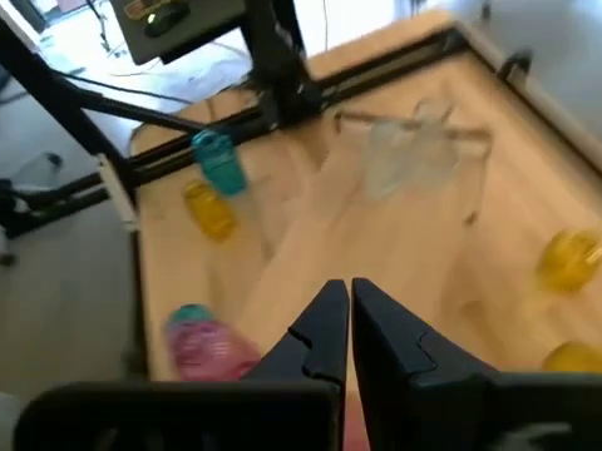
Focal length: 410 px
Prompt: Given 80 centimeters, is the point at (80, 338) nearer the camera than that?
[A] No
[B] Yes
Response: A

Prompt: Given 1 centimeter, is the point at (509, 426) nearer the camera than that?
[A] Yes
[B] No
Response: B

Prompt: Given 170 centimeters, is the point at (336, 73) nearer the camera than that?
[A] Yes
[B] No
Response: A

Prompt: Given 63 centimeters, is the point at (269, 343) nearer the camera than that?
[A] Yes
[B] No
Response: A

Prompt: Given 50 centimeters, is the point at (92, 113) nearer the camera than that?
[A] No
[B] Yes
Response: A

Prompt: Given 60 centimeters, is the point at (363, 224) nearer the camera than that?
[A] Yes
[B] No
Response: A

